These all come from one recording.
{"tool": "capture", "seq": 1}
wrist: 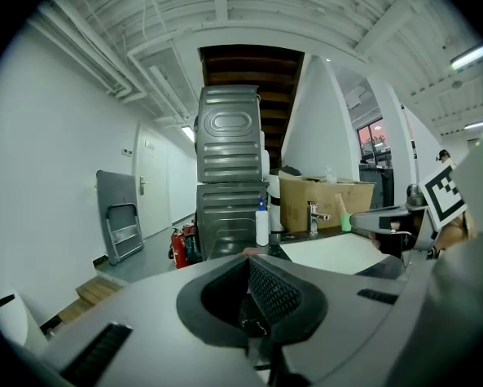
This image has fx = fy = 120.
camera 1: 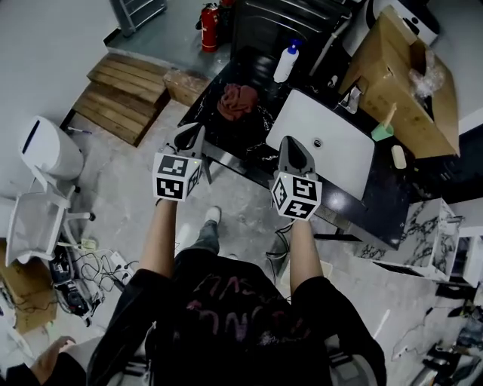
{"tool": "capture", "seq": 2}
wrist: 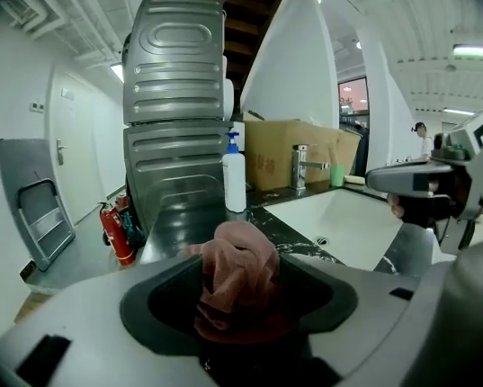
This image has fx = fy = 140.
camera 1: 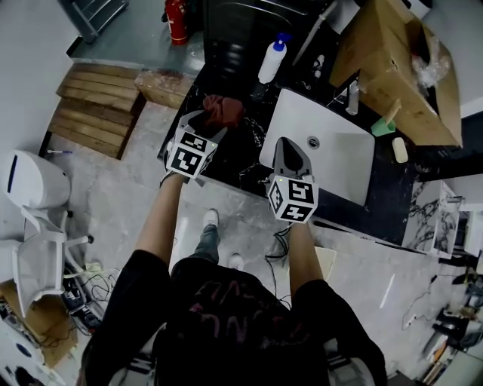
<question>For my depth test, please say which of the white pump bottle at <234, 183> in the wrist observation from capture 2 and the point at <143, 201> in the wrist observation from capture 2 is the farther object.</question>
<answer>The point at <143, 201> in the wrist observation from capture 2</answer>
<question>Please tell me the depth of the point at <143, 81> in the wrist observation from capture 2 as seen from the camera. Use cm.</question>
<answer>41 cm</answer>
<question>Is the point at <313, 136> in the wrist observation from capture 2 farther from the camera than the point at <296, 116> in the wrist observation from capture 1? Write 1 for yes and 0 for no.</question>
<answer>0</answer>
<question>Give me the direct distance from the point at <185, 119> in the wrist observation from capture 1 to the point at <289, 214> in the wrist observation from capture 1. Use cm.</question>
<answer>275 cm</answer>
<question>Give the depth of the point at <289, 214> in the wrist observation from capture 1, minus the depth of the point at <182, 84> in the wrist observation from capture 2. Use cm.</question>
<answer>42 cm</answer>
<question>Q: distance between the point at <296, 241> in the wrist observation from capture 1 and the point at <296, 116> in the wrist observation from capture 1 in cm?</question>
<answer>202 cm</answer>
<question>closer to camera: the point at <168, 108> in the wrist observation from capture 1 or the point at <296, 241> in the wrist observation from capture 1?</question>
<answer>The point at <296, 241> in the wrist observation from capture 1</answer>
